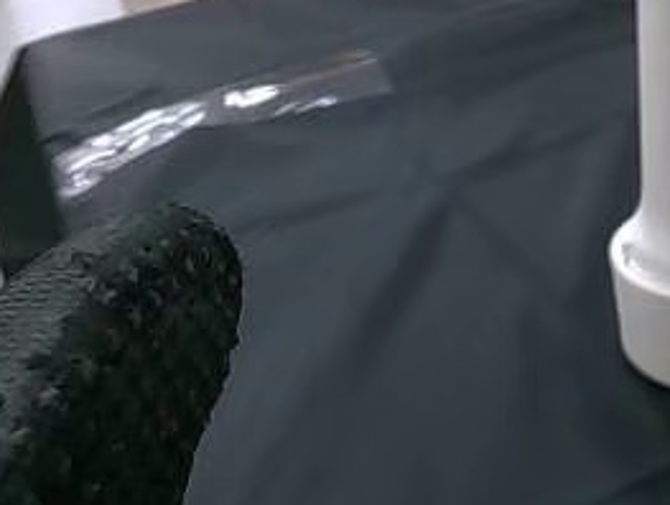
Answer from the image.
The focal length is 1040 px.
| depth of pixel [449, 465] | 293 mm |
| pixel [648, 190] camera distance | 284 mm |
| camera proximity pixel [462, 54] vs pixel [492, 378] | pixel [492, 378] |
